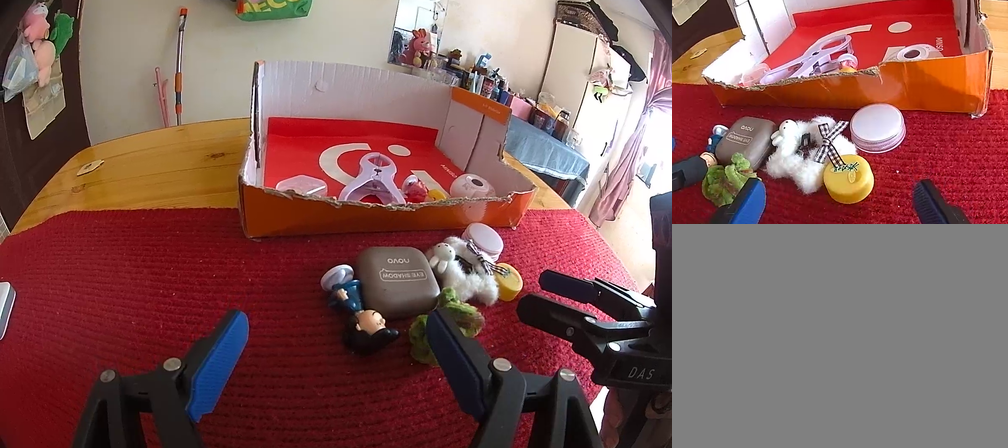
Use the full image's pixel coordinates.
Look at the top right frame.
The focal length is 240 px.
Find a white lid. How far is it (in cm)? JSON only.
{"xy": [879, 126], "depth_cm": 16.2}
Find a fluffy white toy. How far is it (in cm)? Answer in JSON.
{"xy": [802, 155], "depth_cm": 15.8}
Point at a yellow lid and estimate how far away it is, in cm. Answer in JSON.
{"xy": [848, 184], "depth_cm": 13.4}
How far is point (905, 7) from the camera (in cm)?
30.6
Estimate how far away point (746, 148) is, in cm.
17.0
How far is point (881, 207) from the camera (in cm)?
13.0
